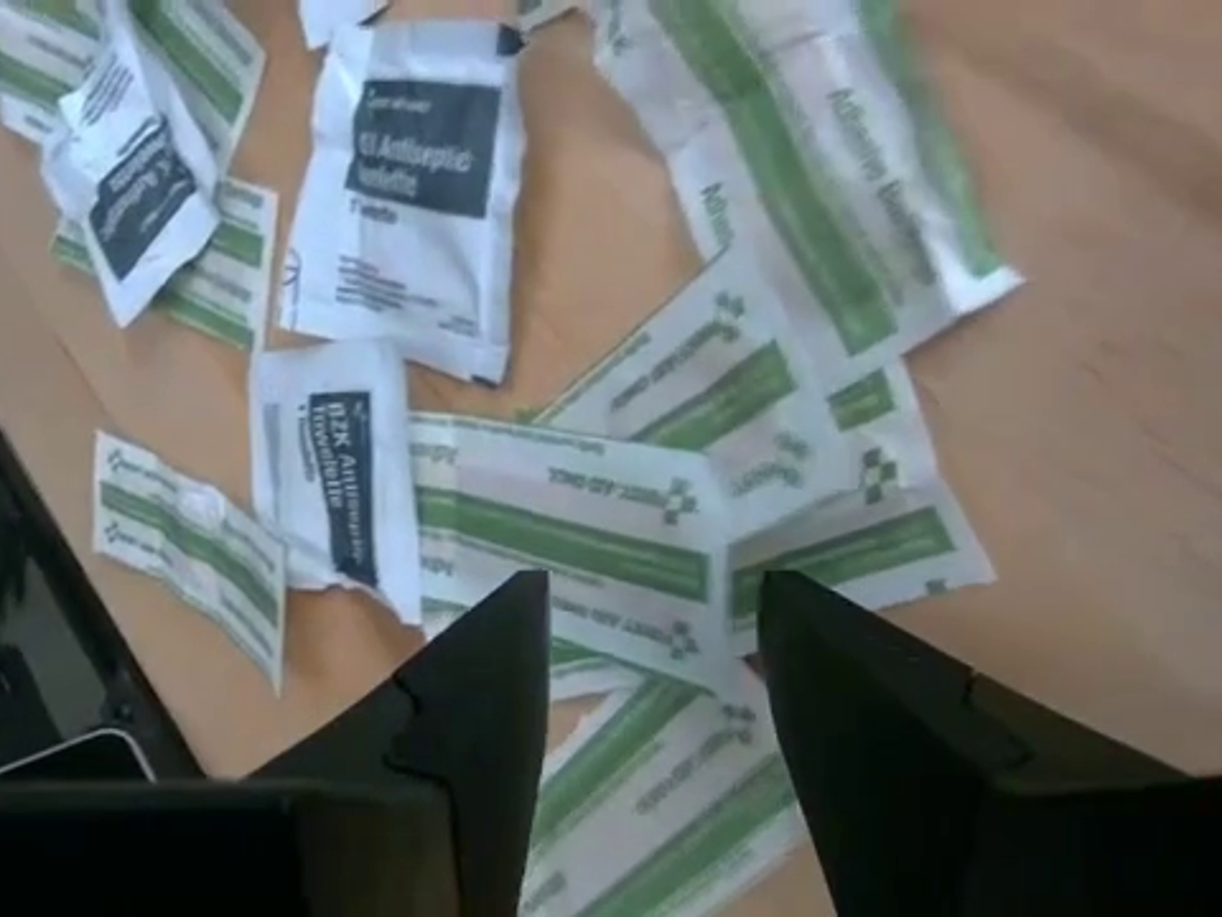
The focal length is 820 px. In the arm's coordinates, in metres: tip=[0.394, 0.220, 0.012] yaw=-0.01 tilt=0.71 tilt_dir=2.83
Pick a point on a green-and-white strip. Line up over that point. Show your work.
Green-and-white strip: at (599, 541)
Where the gripper would land: (706, 575)
Offset right in the image ≈ -0.018 m
Offset up in the image ≈ 0.002 m
Image right, in the arm's axes = (cos(yaw), sin(yaw)) = (cos(-0.01), sin(-0.01)) = (1.000, -0.010)
Image up, in the arm's axes = (-sin(yaw), cos(yaw)) = (0.010, 1.000)
Move = offset right · image right + offset up · image up = -0.018 · (1.000, -0.010) + 0.002 · (0.010, 1.000) = (-0.018, 0.002) m
New position = tip + move = (0.394, 0.220) + (-0.018, 0.002) = (0.376, 0.222) m
Length of the move = √((-0.018)² + 0.002²) = 0.018 m
Lined up before moving (within 0.02 m)? 0.018 < 0.02, so yes
